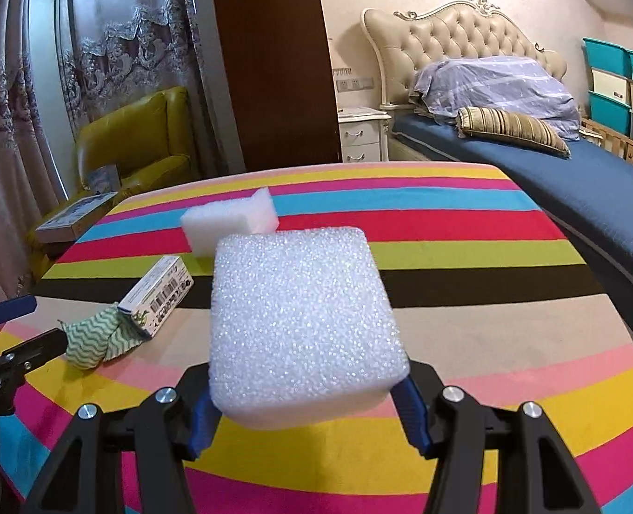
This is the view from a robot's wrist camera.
[request] Estimate the camera's range to the white nightstand at x=363, y=131. Use inches.
[reply] 57.9
[request] I need to know which of the striped round table at x=474, y=260 and the white foam block at x=302, y=325 is farther from the camera.
[reply] striped round table
[request] Calculate the distance from the striped round table at x=474, y=260 to the white foam block at x=302, y=325. Use inches.
[reply] 7.9
